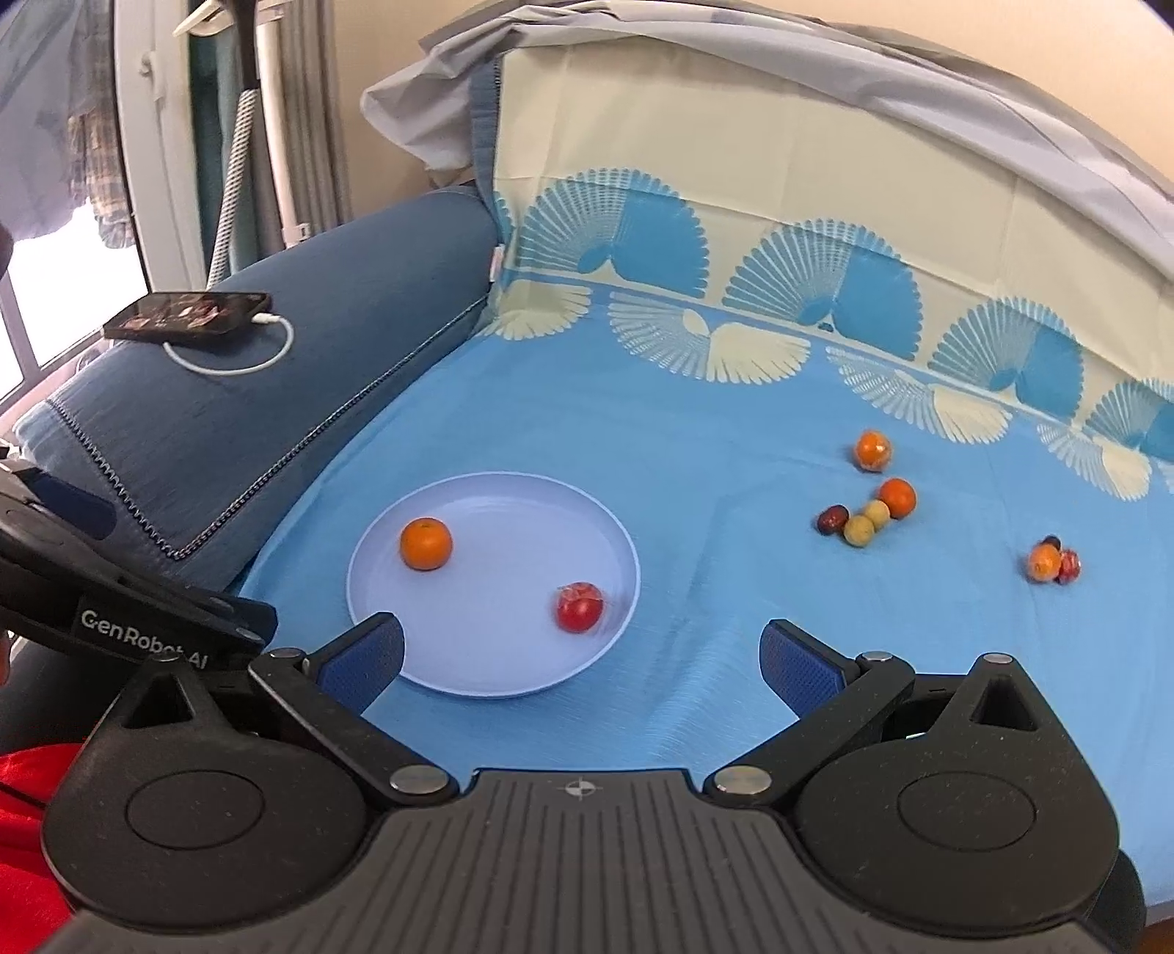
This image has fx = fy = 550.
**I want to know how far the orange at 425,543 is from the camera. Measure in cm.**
37.1

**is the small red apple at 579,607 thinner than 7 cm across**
yep

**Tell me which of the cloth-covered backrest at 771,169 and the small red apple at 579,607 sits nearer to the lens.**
small red apple

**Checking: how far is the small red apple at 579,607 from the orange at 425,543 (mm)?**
117

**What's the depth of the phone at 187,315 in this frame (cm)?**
34.5

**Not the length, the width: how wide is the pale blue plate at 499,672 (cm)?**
19.7

